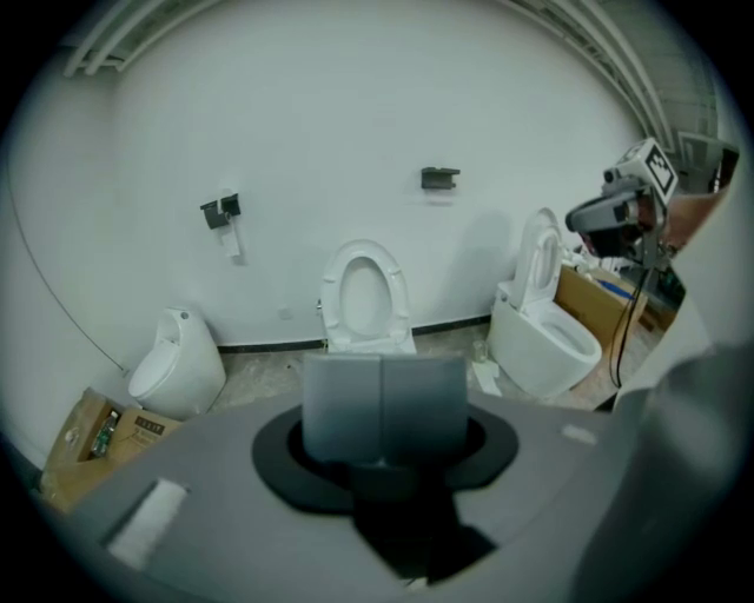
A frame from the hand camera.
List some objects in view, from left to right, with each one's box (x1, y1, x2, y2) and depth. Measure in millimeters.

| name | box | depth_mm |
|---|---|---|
| white toilet paper | [220, 221, 240, 258] | 741 |
| white toilet | [320, 240, 416, 354] | 726 |
| black toilet paper holder | [421, 167, 461, 190] | 740 |
| white toilet paper | [472, 360, 502, 397] | 959 |

